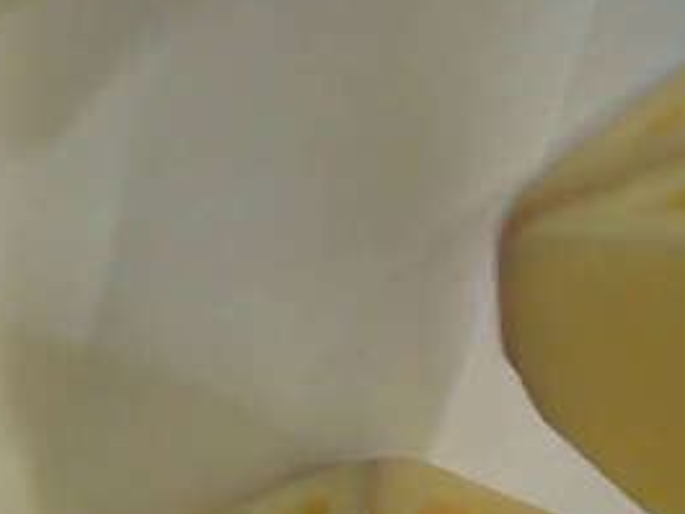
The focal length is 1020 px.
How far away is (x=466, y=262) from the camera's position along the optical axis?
0.10m

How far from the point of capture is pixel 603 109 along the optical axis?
10.0 cm

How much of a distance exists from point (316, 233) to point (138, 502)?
0.03 metres

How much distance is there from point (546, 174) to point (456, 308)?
2.0cm

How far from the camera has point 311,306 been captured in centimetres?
8.7

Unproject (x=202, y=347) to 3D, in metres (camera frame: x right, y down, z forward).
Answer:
(-0.011, 0.007, 0.083)

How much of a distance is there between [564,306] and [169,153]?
0.03m

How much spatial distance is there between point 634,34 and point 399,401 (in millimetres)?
44

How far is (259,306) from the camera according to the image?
0.09m

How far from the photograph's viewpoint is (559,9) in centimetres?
9.5

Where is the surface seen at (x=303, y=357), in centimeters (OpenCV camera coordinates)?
(-0.3, 0.8, 8.8)

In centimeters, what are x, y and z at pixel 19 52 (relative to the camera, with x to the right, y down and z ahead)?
(-2.2, -1.4, 6.9)

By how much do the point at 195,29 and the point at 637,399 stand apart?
0.04 meters

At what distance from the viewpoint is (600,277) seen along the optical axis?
0.219 ft

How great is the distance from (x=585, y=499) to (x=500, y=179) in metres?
0.04

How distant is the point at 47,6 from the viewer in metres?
0.07

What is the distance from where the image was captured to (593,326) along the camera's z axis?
69 millimetres

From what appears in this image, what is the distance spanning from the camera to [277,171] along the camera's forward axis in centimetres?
8.2
